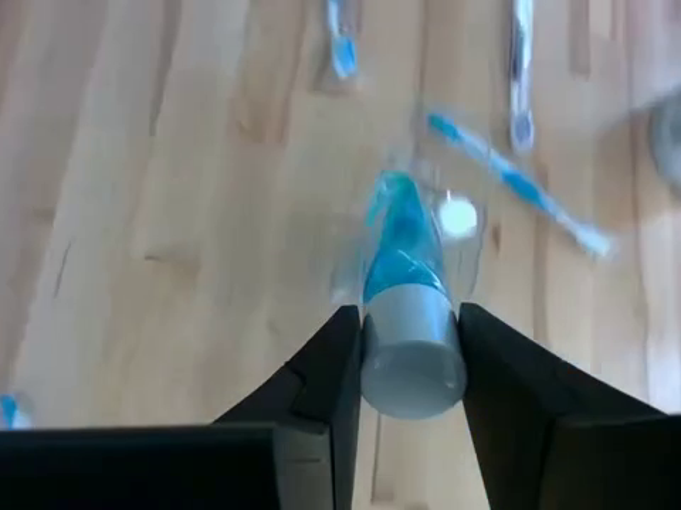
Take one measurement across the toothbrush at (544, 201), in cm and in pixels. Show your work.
Physical size ≈ 18.9 cm
Endpoints: (429, 113), (610, 252)
Size in the image = √((610 - 429)² + (252 - 113)²) = 228 px
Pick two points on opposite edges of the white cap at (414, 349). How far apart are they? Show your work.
Physical size ≈ 2.8 cm
Endpoints: (414, 285), (414, 418)
Size in the image = 418 - 285 = 133 px
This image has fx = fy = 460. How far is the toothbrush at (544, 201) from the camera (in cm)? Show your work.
Distance = focal length · physical size / size in the image = 460 · 18.9 / 228 = 38.1 cm
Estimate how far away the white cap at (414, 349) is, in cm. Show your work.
Distance = focal length · physical size / size in the image = 460 · 2.8 / 133 = 9.7 cm
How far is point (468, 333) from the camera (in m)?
0.09
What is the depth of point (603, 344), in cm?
37.7
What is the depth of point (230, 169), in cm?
31.9
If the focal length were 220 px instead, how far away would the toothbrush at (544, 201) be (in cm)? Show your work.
Distance = focal length · physical size / size in the image = 220 · 18.9 / 228 = 18.2 cm
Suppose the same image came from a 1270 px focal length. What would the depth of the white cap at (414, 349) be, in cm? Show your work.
Distance = focal length · physical size / size in the image = 1270 · 2.8 / 133 = 26.7 cm
